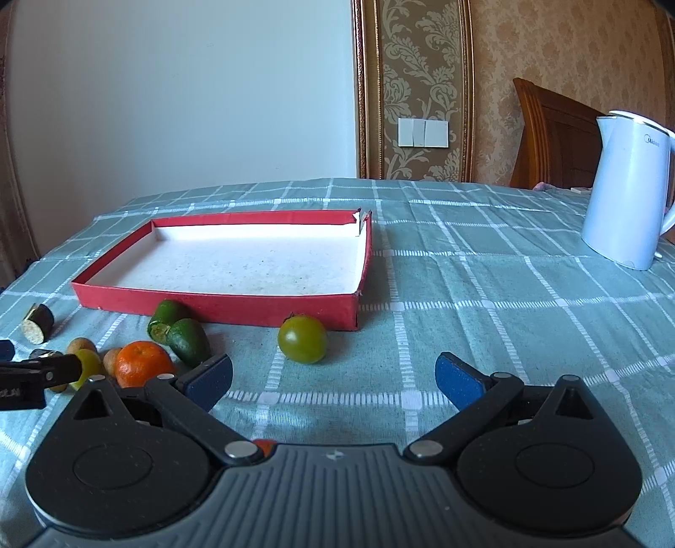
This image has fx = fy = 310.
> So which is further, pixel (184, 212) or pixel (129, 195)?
Pixel (129, 195).
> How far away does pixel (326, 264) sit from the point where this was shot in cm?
34.5 cm.
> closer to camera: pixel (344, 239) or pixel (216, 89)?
Pixel (344, 239).
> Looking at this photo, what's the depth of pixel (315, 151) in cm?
92.3 cm.
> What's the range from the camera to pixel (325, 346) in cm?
21.8 cm.
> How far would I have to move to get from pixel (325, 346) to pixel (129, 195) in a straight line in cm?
98.1 cm.
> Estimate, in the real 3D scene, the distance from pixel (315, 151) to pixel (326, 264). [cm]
69.7 cm.
